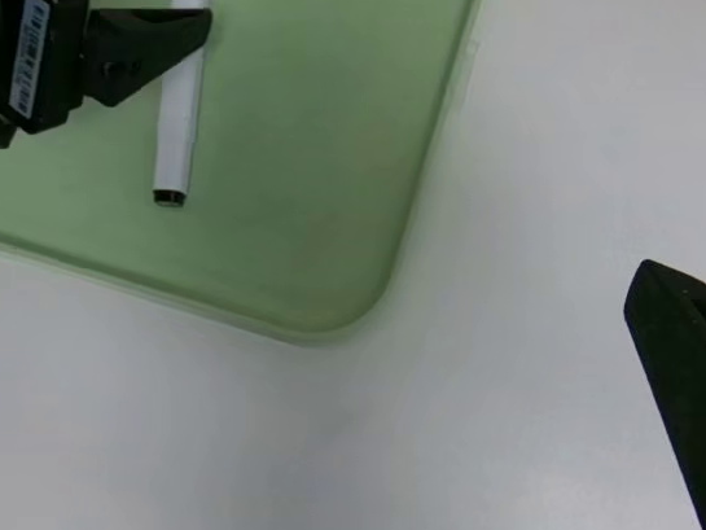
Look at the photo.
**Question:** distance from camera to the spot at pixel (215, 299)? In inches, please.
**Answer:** 14.1 inches

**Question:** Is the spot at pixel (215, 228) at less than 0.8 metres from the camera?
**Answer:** yes

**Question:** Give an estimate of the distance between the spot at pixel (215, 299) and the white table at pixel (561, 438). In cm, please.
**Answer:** 15.0 centimetres

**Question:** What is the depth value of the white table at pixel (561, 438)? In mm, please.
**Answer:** 333 millimetres

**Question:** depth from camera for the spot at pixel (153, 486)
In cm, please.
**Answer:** 34.9 centimetres

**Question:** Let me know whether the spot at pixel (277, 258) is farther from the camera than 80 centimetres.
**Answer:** no

